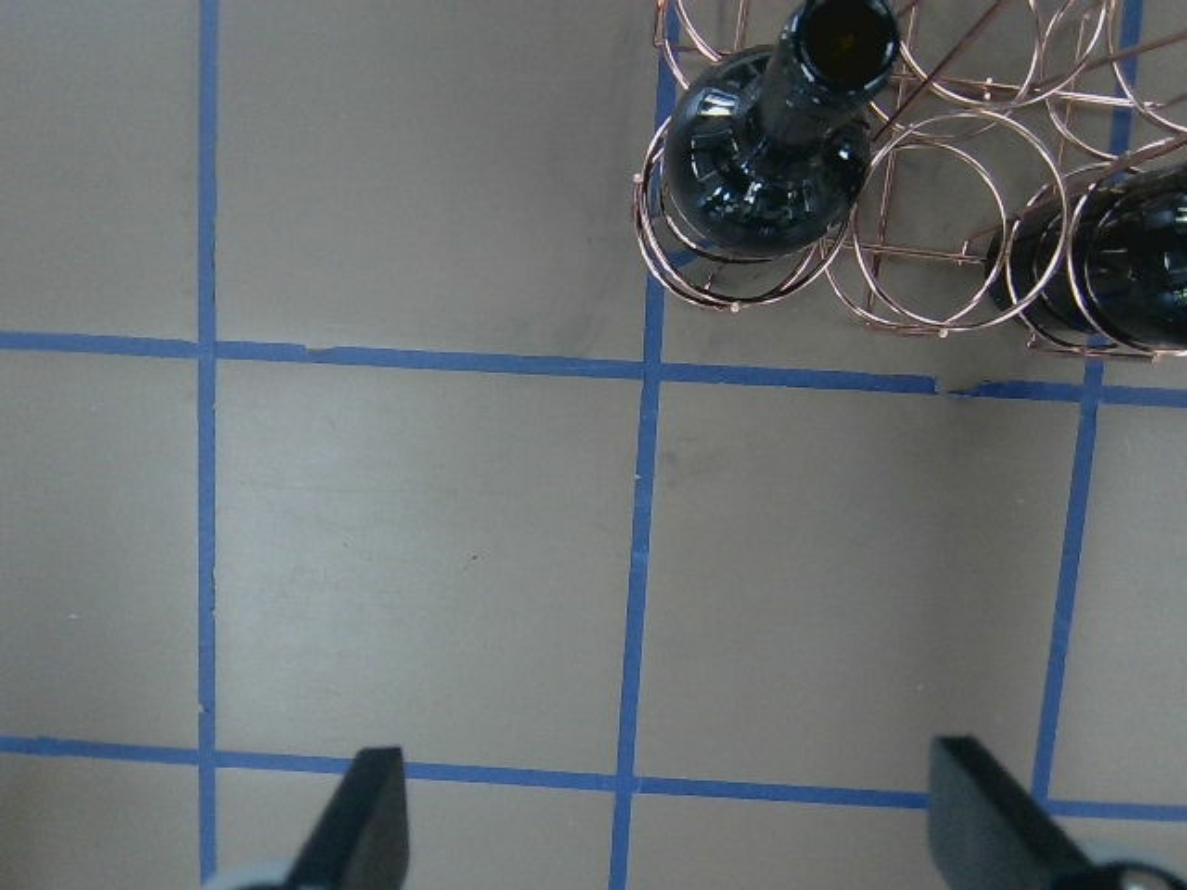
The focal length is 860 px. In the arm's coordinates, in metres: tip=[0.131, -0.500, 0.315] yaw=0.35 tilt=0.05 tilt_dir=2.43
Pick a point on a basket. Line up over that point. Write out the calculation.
Basket: at (946, 223)
Where the gripper would land: (635, 510)
Error right in the picture ≈ 0.166 m
Error up in the picture ≈ 0.152 m
Picture right, in the arm's axes = (cos(yaw), sin(yaw)) = (cos(0.35), sin(0.35)) = (0.939, 0.343)
Picture up, in the arm's axes = (-sin(yaw), cos(yaw)) = (-0.343, 0.939)
Move = error right · picture right + error up · picture up = 0.166 · (0.939, 0.343) + 0.152 · (-0.343, 0.939) = (0.104, 0.200) m
Target = tip + move = (0.131, -0.500) + (0.104, 0.200) = (0.235, -0.300) m
Distance to move = √(0.104² + 0.200²) = 0.225 m
Already lined up (within 0.02 m)? 0.225 ≥ 0.02, so no
